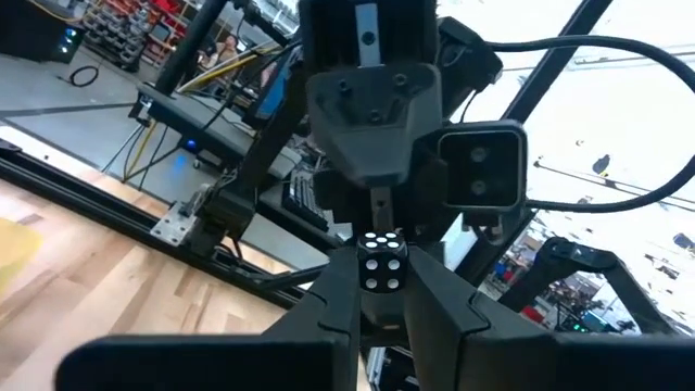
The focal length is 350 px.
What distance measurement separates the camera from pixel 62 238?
18.90 inches

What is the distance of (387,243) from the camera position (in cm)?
9.9

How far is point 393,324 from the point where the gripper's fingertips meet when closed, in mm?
101

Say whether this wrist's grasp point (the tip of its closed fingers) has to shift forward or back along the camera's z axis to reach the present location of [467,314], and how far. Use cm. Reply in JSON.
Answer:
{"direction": "back", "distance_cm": 4.4}

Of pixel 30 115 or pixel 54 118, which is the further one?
pixel 54 118

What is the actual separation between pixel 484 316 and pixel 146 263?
0.588 metres

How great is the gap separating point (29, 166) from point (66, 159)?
0.096 metres

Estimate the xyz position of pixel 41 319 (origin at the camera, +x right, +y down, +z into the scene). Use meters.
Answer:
(-0.321, 0.126, 0.362)

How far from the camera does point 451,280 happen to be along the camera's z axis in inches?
3.19

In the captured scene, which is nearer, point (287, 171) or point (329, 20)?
point (329, 20)

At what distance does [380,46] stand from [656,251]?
418.6cm

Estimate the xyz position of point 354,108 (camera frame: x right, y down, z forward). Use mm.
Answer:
(2, -37, 145)

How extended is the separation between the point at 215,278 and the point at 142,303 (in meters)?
0.156

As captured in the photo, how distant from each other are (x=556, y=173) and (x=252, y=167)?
13.643ft

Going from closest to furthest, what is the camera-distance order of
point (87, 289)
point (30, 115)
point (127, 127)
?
point (87, 289), point (30, 115), point (127, 127)

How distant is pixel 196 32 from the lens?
0.964m

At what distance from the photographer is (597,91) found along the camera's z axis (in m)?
3.442

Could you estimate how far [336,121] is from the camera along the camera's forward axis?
138mm

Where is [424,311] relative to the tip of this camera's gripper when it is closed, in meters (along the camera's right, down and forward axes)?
(0.006, 0.006, -0.031)

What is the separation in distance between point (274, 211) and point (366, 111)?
0.891m

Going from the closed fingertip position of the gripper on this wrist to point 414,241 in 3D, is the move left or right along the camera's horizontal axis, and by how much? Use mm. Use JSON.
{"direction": "right", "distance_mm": 24}

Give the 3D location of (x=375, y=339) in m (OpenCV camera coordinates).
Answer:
(0.014, 0.079, 0.196)

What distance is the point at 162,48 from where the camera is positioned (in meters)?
5.047

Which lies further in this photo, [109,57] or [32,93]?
[109,57]

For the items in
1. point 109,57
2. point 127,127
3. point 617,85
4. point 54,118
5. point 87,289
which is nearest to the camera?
point 87,289

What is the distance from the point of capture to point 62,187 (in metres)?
0.559

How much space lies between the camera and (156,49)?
5.032 metres
